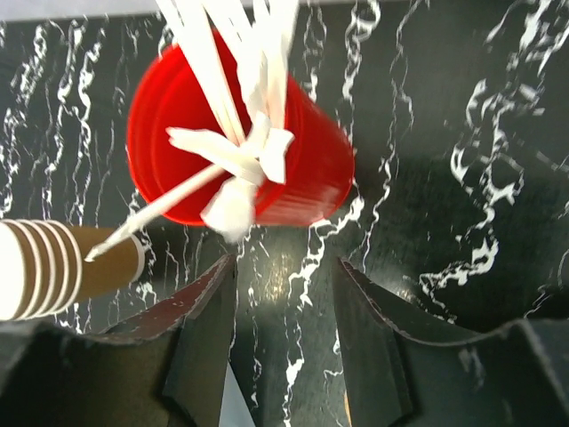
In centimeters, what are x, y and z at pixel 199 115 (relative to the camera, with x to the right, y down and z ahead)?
(-6.1, -7.0, 24.0)

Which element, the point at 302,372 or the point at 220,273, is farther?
the point at 302,372

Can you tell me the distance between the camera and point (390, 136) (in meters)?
0.30

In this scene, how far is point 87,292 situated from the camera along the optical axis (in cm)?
32.9

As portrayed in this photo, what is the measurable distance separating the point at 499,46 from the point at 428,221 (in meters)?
0.14

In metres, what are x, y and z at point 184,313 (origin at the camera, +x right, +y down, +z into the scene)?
(-0.026, 0.024, 0.086)

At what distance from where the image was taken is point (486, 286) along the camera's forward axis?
267 millimetres

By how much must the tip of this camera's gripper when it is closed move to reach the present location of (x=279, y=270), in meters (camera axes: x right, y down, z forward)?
(-0.006, 0.032, 0.185)

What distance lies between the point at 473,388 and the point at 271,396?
0.33 m

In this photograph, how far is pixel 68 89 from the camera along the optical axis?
45.5cm

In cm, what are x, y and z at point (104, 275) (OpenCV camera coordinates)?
(-18.2, 5.7, 34.2)

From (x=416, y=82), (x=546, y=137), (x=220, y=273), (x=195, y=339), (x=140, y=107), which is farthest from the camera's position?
(x=416, y=82)

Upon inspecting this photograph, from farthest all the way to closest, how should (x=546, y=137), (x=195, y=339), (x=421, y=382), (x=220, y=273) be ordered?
(x=546, y=137)
(x=220, y=273)
(x=195, y=339)
(x=421, y=382)

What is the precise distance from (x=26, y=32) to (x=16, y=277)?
41.5 cm

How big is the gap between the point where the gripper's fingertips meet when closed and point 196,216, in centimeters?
7.5

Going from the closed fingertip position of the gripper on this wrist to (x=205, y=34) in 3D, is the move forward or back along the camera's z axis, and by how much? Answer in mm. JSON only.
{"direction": "forward", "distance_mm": 25}

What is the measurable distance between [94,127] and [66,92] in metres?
0.08

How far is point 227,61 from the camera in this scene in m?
0.19

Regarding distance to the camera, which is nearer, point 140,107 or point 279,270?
point 140,107

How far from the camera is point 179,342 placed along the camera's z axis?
2.79 inches

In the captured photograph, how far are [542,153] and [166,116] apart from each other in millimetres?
269

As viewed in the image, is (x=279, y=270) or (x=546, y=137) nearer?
(x=546, y=137)

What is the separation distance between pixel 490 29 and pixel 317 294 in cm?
25.9

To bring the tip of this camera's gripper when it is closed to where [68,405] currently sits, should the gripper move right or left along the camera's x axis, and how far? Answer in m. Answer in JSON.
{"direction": "left", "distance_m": 0.024}

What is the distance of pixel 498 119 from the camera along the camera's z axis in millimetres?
266

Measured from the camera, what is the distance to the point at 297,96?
0.19 metres

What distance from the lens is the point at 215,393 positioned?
0.345 feet
